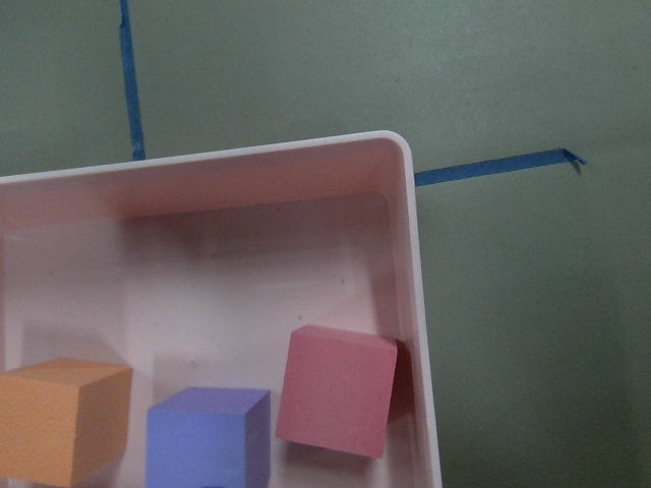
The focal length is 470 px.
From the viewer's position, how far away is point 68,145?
0.37 meters

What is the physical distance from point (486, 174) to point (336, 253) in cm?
12.0

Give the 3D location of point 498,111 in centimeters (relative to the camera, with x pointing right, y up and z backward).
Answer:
(12.2, 9.3, -33.4)

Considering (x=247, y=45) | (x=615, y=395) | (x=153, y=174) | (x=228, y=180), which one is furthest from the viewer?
(x=247, y=45)

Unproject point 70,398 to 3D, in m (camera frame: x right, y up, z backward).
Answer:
(-0.158, -0.096, -0.289)

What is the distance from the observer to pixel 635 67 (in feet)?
1.07

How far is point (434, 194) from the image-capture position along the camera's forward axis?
0.34m

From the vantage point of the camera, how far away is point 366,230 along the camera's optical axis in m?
0.34

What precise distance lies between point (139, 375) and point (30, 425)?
7.5 cm

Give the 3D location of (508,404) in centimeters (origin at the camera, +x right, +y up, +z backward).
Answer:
(12.2, -10.9, -31.6)

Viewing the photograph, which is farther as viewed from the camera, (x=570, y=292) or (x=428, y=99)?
(x=428, y=99)

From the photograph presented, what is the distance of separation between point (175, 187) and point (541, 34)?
0.28m

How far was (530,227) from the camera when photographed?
325 mm

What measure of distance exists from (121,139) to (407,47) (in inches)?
9.07

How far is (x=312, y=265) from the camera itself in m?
0.34

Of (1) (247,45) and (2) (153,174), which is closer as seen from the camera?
(2) (153,174)

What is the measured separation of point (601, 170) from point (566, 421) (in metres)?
0.17

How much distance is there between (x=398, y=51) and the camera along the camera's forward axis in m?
0.35

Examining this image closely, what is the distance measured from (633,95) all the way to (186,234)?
0.33 metres

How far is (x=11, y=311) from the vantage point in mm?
365

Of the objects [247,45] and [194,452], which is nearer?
[194,452]

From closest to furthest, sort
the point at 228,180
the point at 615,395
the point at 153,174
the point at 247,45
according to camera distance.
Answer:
the point at 153,174, the point at 228,180, the point at 615,395, the point at 247,45

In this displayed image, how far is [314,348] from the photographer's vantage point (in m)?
0.28
